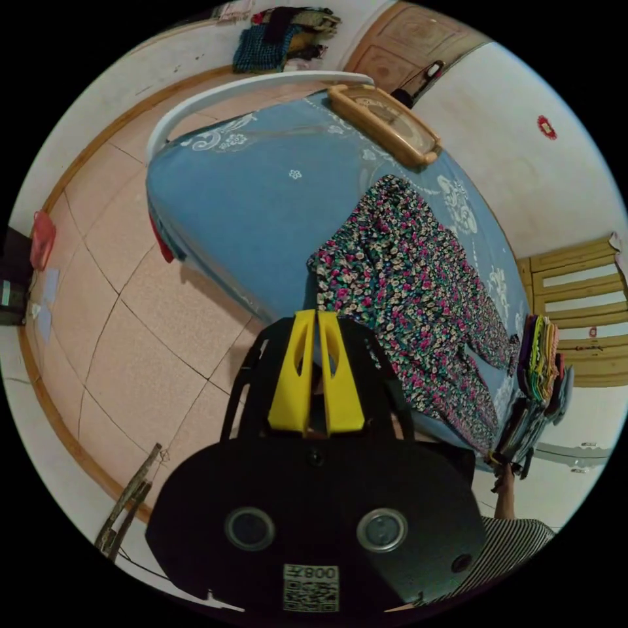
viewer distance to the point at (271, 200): 30.8 cm
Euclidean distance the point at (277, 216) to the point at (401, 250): 27.4 cm
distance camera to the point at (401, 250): 36.6 cm
